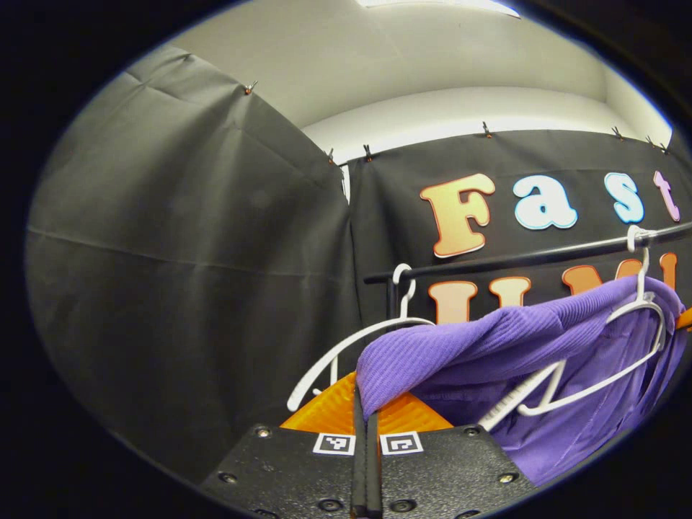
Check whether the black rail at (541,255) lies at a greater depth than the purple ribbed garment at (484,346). Yep.
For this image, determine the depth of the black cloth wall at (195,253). About 0.349 meters.
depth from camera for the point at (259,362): About 0.413 meters.
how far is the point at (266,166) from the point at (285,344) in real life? About 0.517 meters.
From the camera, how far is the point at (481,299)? About 0.609 meters.
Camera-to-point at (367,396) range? About 0.092 meters.
